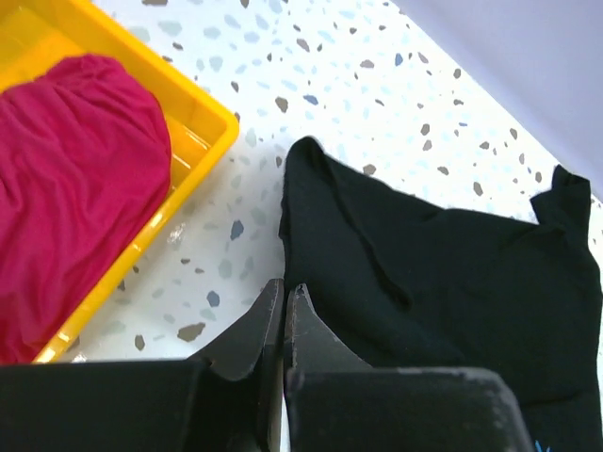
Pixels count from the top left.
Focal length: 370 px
Depth estimate for the surface at column 86, row 275, please. -> 0.281 metres
Estimate the distance from the camera to the surface at column 74, row 167. -> 0.276 metres
Where along the depth axis is the surface at column 515, row 295, counting from the camera? -> 0.495 metres
What distance separates the surface at column 61, row 239 from the surface at column 110, row 254? -> 0.035 metres
